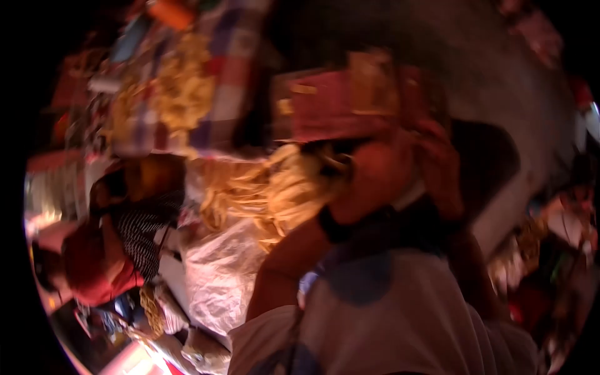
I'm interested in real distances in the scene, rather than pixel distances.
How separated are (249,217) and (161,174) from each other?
59.4cm

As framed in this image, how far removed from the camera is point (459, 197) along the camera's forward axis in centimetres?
23.9

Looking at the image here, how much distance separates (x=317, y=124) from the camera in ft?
1.186

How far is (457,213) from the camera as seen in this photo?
24.2cm

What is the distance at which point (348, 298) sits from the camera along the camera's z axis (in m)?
0.221

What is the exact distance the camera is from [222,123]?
0.338 metres

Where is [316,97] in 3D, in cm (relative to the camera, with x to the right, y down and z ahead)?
(-0.2, -21.0, 35.1)

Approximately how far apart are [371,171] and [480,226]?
24.1cm

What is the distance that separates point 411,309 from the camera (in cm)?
17.8

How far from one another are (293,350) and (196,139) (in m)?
0.395

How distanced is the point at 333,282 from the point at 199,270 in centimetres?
73.5

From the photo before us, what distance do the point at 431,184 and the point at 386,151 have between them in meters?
0.085

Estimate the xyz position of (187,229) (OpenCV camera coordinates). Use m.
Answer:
(-0.641, 0.138, 0.783)

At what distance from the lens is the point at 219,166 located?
0.662 metres

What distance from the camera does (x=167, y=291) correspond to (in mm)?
1088

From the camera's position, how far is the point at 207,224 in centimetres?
68.4

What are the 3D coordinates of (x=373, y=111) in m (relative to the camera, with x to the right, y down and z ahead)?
(0.108, -0.174, 0.332)

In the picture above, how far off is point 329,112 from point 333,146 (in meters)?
0.090
